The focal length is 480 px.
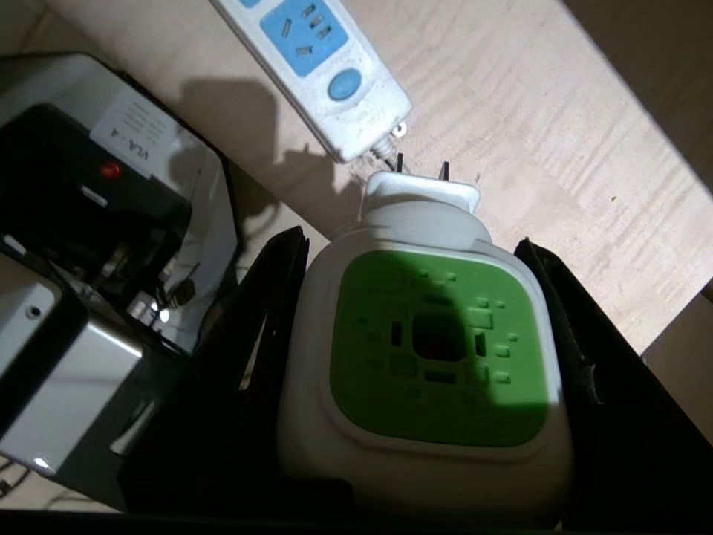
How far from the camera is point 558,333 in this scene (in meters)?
0.095

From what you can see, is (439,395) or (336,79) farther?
(336,79)

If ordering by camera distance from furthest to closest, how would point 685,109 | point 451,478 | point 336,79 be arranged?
point 685,109 → point 336,79 → point 451,478

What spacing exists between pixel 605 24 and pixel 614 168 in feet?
0.294

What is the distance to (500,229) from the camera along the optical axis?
313 millimetres

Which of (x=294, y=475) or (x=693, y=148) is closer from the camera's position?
(x=294, y=475)

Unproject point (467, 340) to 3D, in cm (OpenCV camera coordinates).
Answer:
(2.0, 1.3, 8.5)

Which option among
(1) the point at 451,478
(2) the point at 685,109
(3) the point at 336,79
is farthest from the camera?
(2) the point at 685,109

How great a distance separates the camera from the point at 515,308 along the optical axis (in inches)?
3.54

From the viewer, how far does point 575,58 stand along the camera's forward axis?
29.2 centimetres

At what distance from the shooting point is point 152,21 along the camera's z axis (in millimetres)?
262

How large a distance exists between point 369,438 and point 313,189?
0.235 m

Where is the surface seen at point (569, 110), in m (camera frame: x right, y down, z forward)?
(0.136, -0.100, 0.299)

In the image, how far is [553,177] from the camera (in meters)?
0.309

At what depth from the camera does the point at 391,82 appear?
25.4 cm

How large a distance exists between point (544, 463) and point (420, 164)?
9.29 inches

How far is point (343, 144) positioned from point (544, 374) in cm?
20.2

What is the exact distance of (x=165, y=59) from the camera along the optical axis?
26.8 centimetres

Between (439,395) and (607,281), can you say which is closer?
(439,395)

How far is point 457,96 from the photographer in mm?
288

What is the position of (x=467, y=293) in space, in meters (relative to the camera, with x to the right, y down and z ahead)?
(0.021, 0.005, 0.090)

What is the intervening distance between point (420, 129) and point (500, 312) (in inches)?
8.65

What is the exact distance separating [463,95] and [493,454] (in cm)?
25.7
